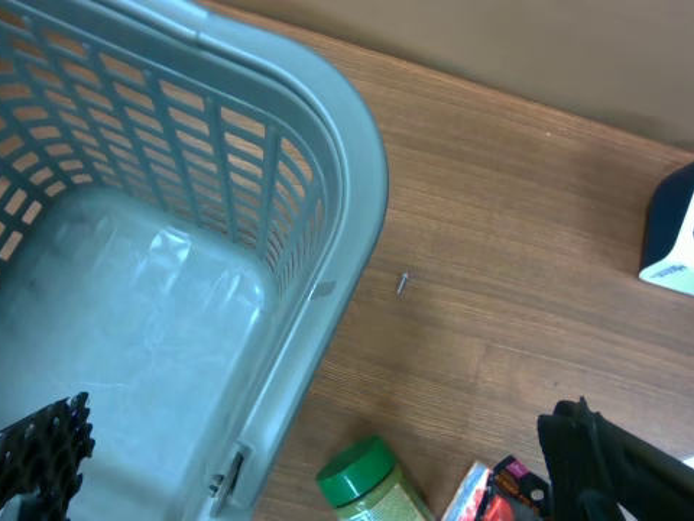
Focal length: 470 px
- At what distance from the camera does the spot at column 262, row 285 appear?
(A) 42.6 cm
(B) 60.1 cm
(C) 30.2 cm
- A
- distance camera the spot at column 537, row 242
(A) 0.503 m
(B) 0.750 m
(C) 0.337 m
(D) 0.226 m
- A
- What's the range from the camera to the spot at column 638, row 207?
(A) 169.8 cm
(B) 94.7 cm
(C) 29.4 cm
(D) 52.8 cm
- D
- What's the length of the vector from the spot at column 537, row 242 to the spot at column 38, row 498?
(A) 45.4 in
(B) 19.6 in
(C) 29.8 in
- B
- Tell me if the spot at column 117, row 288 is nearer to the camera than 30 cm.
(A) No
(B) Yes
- A
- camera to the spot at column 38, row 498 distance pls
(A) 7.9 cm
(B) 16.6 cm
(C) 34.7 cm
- A
